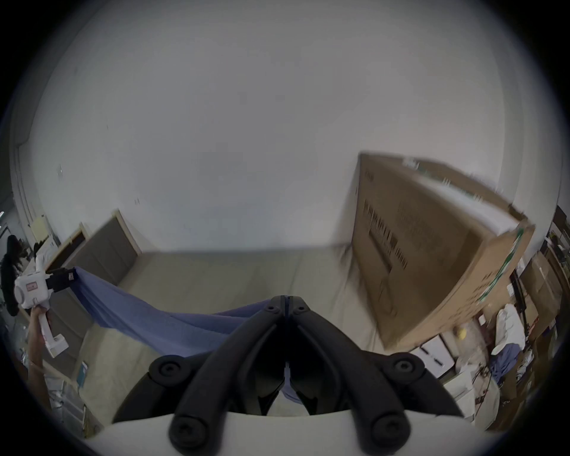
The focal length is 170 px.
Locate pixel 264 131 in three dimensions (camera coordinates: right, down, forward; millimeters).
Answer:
(-77, -376, 587)

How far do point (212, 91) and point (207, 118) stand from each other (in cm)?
11.9

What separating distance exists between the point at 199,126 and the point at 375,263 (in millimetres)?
885

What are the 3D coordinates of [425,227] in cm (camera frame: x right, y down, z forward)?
(30.4, -0.2, 28.2)

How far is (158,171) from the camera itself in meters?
0.677

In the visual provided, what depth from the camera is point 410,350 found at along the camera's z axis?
36.4cm

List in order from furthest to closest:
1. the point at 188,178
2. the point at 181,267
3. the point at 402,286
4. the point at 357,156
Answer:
the point at 181,267 → the point at 188,178 → the point at 357,156 → the point at 402,286

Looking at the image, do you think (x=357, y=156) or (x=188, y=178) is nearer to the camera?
(x=357, y=156)

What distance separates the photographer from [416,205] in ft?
1.020

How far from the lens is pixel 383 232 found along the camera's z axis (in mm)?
496

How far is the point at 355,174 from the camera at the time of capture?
66.7 cm

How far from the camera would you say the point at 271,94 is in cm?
50.1

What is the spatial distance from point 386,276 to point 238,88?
850mm

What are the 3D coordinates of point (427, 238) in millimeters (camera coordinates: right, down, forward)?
(304, 22, 278)

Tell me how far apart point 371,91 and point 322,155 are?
345 millimetres

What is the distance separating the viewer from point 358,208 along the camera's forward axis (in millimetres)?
735

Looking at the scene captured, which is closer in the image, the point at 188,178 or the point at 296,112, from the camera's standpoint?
the point at 296,112

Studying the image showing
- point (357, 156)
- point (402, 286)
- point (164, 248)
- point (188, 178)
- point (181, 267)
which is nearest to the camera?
point (402, 286)

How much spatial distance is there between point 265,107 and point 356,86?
36.1 centimetres

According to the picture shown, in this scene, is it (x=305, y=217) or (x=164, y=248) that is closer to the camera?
(x=305, y=217)

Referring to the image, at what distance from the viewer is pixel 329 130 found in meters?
0.570

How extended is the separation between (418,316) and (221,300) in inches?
26.87

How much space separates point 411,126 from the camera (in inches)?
19.71
